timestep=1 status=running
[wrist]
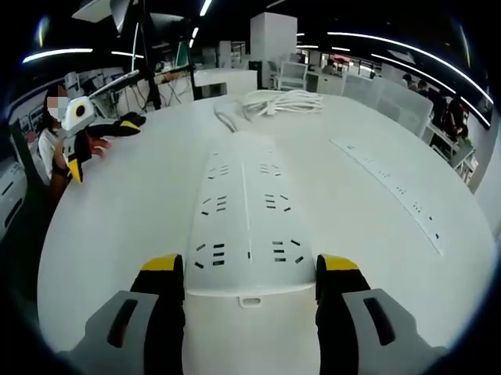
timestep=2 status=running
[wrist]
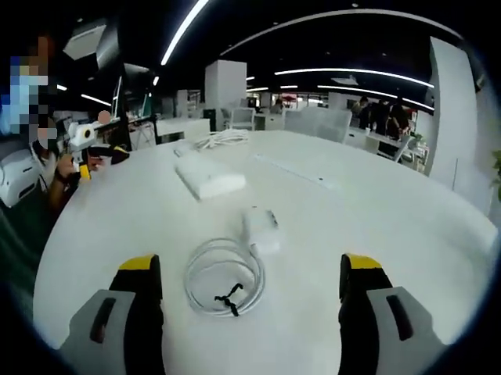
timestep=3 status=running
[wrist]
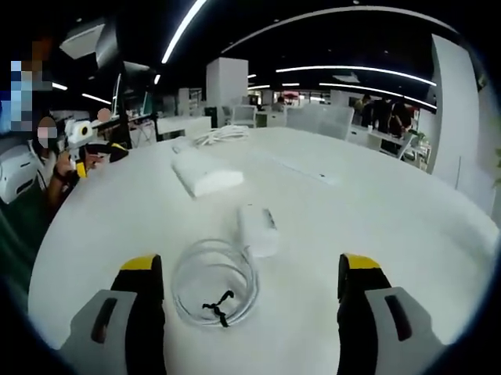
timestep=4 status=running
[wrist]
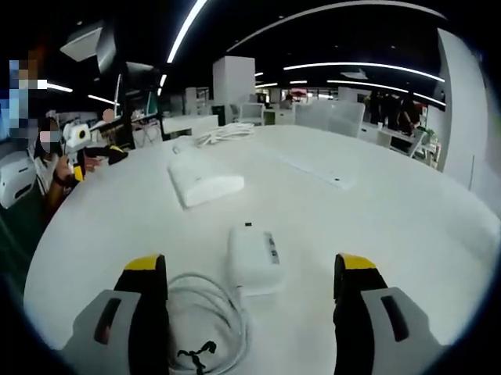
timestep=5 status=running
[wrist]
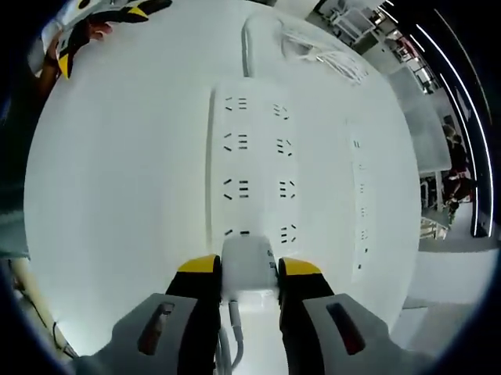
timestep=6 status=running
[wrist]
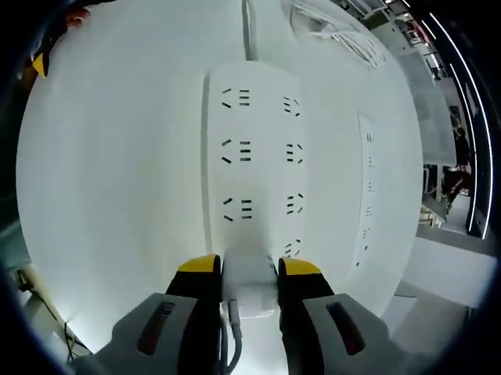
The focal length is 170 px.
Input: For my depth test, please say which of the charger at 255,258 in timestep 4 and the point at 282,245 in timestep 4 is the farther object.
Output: The point at 282,245 in timestep 4.
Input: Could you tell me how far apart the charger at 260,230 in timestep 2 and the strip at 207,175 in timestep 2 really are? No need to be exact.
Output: Approx. 18 cm.
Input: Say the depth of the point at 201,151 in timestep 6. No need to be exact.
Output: Approx. 15 cm.
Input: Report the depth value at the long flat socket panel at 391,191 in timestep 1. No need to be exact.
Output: Approx. 18 cm.
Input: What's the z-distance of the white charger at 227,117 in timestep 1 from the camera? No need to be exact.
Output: Approx. 37 cm.
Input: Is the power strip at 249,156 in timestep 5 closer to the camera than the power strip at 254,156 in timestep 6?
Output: No.
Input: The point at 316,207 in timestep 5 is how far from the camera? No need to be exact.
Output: Approx. 21 cm.
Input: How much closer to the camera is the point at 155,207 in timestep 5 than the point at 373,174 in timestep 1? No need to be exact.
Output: 6 cm.
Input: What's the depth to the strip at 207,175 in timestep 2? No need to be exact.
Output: Approx. 30 cm.
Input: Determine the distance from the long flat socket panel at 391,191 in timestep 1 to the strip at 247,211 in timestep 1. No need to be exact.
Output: Approx. 22 cm.
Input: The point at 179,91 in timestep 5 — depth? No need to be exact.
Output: Approx. 17 cm.
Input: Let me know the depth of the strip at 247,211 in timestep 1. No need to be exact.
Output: Approx. 13 cm.
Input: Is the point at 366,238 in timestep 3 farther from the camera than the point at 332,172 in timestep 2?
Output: No.
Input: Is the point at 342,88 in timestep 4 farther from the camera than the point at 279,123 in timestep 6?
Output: Yes.
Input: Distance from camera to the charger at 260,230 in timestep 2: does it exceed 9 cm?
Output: Yes.
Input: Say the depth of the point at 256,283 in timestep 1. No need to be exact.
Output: Approx. 9 cm.
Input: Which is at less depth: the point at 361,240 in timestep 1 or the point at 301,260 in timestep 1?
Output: The point at 301,260 in timestep 1.
